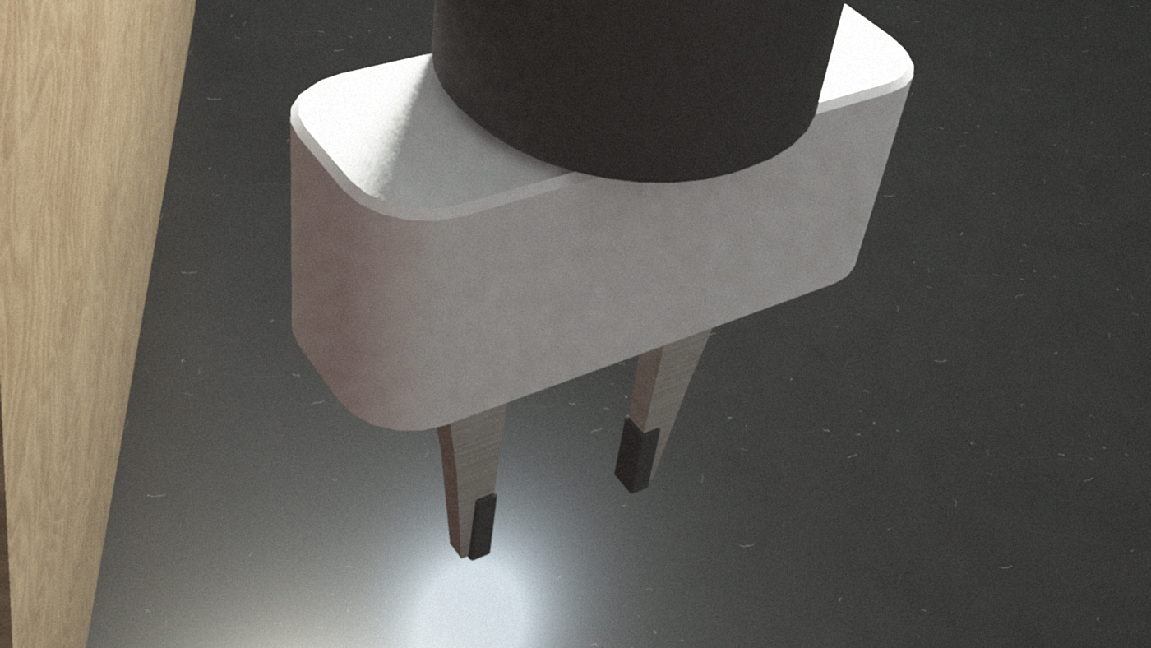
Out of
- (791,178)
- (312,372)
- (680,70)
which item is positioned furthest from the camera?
(312,372)

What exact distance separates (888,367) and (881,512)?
0.206 m

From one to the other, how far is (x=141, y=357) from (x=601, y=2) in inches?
48.24

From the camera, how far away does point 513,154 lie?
263 mm

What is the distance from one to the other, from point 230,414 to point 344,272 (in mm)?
1145

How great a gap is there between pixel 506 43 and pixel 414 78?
0.034 meters

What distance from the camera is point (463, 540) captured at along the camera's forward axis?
347mm

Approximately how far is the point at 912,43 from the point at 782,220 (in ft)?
6.166

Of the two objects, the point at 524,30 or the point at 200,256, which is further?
the point at 200,256

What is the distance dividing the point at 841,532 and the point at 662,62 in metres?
1.259

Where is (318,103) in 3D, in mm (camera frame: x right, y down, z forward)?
(-46, -40, 268)

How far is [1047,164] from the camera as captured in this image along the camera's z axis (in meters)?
1.970

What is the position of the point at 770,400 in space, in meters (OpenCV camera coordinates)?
(0.203, 0.079, 1.551)

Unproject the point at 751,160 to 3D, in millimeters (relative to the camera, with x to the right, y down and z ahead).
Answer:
(31, -29, 262)

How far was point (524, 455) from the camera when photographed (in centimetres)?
142.0

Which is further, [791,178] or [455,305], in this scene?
[791,178]

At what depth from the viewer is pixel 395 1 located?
186.3cm

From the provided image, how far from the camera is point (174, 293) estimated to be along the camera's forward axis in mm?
1450

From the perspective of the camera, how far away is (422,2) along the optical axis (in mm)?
1875

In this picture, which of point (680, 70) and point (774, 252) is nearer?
point (680, 70)

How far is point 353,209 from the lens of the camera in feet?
0.825

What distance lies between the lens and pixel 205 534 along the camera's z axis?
1277 millimetres

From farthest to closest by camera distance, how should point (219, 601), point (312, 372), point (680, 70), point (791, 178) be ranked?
point (312, 372), point (219, 601), point (791, 178), point (680, 70)
